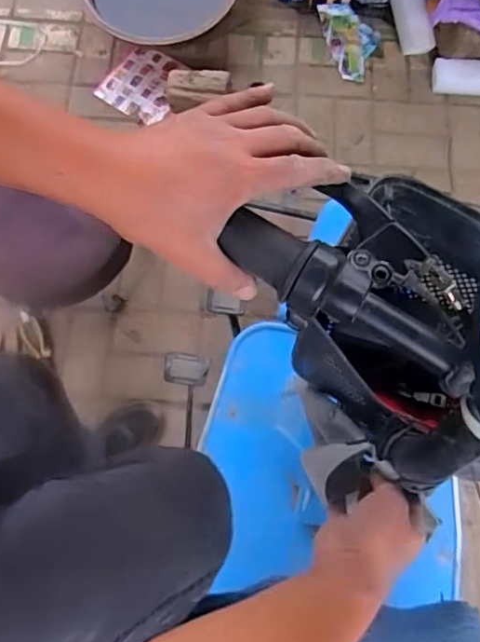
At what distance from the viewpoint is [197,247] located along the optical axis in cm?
32.4

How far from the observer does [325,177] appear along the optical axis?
33.3 cm

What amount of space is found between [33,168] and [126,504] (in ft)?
1.156

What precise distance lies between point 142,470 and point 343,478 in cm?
19.7

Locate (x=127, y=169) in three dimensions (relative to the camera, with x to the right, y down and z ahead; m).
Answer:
(-0.062, -0.089, 0.309)

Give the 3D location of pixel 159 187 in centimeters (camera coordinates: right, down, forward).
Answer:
(-4.4, -7.8, 30.9)

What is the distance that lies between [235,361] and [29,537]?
1.971 feet

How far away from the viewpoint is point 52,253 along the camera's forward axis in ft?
3.662

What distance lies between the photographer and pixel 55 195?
1.029 ft

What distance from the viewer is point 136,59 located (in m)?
1.419

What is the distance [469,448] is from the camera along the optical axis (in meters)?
0.351

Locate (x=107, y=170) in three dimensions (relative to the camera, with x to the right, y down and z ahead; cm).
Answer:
(-7.3, -8.7, 30.7)

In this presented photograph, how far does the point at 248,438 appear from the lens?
1047 mm

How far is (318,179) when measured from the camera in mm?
332

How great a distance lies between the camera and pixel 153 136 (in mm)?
324
